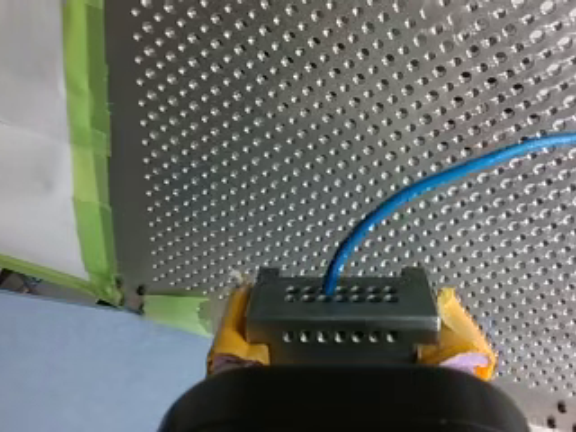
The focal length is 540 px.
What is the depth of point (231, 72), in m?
0.459
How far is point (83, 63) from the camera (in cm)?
48.5
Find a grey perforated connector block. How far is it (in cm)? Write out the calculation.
Position in the image: (364, 324)
Edge pixels: (247, 315), (438, 315)
Size in pixels = 438 - 247 = 191 px
Physical size ≈ 4.0 cm
Depth = focal length * physical size / size in pixels = 540 * 4.0 / 191 = 11.3 cm
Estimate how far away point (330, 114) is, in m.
0.462
